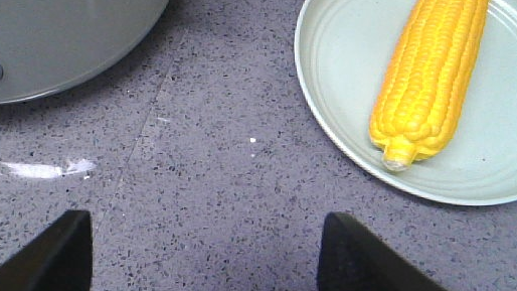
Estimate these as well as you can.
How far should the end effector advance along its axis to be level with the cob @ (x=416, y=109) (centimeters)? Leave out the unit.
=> 17.4
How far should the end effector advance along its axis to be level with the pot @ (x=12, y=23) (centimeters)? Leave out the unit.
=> 14.7
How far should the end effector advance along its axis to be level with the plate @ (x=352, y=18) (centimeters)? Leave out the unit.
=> 26.7
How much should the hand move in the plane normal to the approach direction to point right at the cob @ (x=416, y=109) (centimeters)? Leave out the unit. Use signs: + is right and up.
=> [+12.2, -2.6]
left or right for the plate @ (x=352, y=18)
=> right
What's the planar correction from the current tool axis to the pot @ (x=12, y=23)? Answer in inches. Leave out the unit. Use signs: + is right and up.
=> [-3.8, +1.1]
